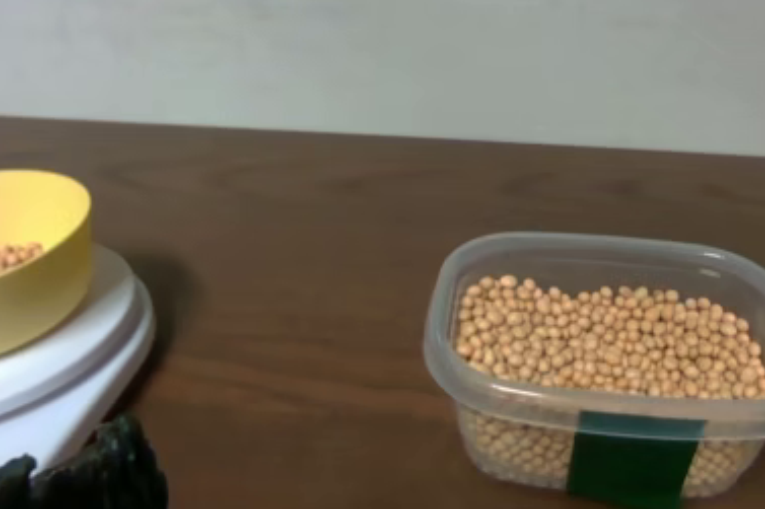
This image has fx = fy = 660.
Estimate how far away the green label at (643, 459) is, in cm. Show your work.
Physical size: about 4.7 cm
Edges: (575, 442), (686, 470)
Size in the image = sqrt((686 - 575)^2 + (470 - 442)^2) = 114 px
Distance = focal length * physical size / size in the image = 660 * 4.7 / 114 = 27.2 cm
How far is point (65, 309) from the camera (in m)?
0.31
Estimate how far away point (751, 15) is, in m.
0.55
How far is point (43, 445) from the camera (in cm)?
27.5
